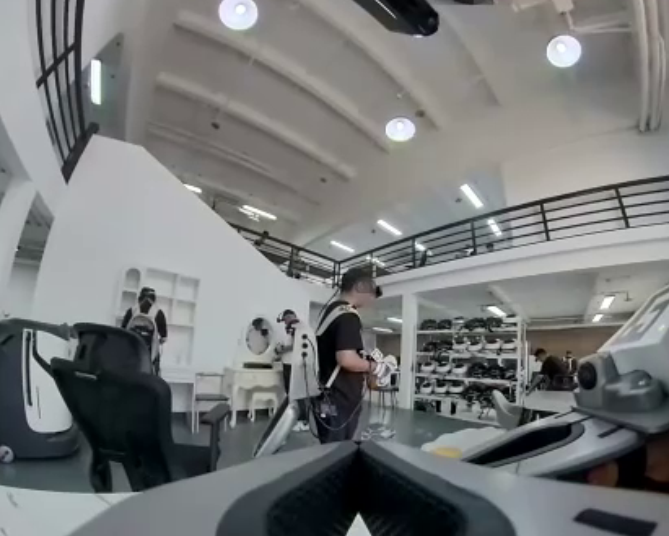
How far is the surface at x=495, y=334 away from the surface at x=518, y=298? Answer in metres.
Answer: Best guess: 1.71 m.
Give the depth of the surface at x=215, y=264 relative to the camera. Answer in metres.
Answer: That's 3.31 m.
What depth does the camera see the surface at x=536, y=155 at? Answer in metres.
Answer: Its depth is about 3.79 m.
